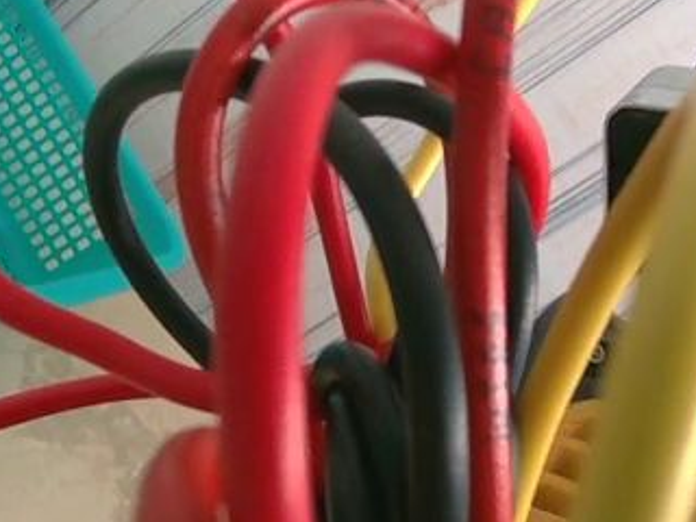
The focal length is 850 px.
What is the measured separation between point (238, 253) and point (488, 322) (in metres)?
0.024

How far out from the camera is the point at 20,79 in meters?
0.623

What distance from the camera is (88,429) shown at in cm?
59.0

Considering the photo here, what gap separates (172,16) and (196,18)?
0.025 metres

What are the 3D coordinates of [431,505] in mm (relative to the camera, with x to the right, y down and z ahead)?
(7, 19, 67)

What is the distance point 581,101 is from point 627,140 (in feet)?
1.897

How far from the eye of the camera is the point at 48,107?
621 mm

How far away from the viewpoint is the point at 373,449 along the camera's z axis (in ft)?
0.237

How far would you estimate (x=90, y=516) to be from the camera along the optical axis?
55.0cm

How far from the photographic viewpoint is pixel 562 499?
6.06 inches

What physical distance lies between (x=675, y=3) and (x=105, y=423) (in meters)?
0.558

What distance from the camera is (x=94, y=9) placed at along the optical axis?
2.764ft

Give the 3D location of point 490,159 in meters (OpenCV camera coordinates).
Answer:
(0.012, -0.008, 0.068)

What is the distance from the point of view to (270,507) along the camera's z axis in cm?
5.5

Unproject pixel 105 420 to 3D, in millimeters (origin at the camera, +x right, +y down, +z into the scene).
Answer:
(-169, 111, 609)

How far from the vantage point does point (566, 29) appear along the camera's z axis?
2.348 ft

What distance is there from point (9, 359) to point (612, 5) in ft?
1.783

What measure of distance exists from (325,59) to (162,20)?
0.812 metres
